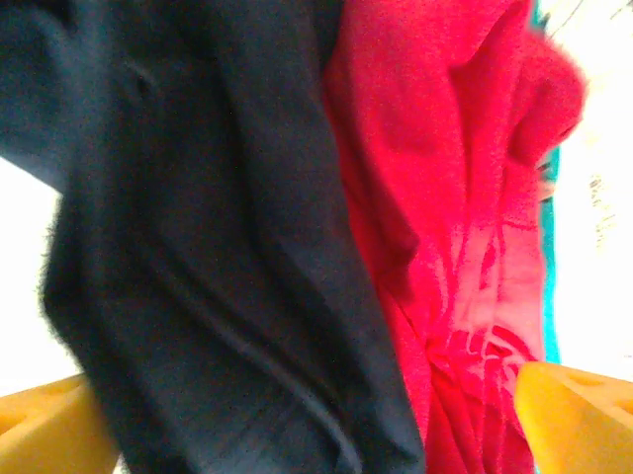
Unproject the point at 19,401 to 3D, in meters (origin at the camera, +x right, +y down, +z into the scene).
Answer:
(-0.058, 0.032, 0.073)

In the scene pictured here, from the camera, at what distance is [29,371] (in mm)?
256

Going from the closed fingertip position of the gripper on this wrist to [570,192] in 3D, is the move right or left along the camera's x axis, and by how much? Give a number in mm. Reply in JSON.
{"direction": "right", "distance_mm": 126}

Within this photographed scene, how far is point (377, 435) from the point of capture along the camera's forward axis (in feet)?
0.322

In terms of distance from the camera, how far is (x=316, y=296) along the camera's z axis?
0.095 m

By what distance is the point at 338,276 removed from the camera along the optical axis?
9.6cm

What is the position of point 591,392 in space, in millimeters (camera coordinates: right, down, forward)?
(52, 30, 73)

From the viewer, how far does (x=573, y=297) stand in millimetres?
193

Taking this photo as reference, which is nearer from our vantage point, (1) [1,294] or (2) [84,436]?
(2) [84,436]

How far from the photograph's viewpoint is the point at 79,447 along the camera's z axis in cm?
7.2

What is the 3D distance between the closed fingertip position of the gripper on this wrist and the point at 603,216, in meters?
0.178

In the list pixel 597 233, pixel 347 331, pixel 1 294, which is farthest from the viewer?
pixel 1 294

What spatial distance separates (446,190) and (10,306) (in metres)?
0.294

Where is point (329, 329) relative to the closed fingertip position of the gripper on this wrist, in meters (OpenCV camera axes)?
(0.001, -0.012, 0.003)

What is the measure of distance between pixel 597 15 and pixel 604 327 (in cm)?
15.7

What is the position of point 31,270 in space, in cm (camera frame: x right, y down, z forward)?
(-19.5, 2.3, 25.8)

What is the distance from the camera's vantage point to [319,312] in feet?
0.315

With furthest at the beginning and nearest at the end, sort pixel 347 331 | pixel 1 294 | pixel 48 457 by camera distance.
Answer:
pixel 1 294
pixel 347 331
pixel 48 457

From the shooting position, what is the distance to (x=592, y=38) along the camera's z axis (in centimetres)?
19.3

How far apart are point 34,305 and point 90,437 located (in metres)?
0.232

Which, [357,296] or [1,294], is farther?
[1,294]

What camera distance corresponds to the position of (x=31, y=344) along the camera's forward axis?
0.257m

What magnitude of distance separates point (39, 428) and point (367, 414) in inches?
2.72

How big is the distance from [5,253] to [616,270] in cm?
37.0

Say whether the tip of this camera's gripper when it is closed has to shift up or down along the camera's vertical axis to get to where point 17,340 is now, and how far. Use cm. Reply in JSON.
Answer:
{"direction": "down", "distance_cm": 3.5}

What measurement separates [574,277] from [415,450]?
5.70 inches

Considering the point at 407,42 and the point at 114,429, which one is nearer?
the point at 114,429
